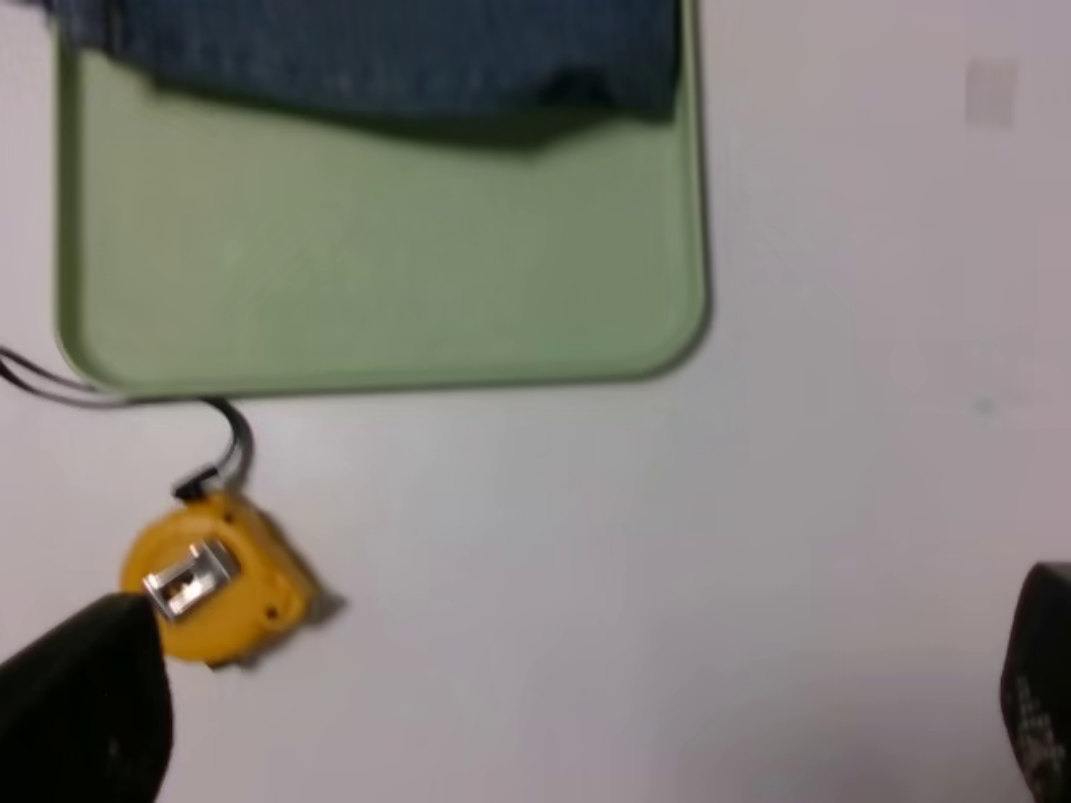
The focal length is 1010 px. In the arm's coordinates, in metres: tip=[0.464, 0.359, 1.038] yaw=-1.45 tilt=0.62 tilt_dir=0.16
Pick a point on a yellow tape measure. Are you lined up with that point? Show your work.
Yellow tape measure: pixel (213, 583)
Spot straight below the gripper: (574, 639)
Gap right in the picture ≈ -0.137 m
Gap up in the picture ≈ 0.023 m
Picture right, in the arm's axes = (cos(yaw), sin(yaw)) = (cos(-1.45), sin(-1.45)) = (0.121, -0.993)
Picture up, in the arm's axes = (-sin(yaw), cos(yaw)) = (0.993, 0.121)
Move = gap right × picture right + gap up × picture up = -0.137 × (0.121, -0.993) + 0.023 × (0.993, 0.121) = (0.006, 0.139) m
New position = tip + move = (0.464, 0.359) + (0.006, 0.139) = (0.470, 0.498) m
Length of the move = √(0.006² + 0.139²) = 0.139 m
Lined up (within 0.02 m)? 0.139 ≥ 0.02, so no
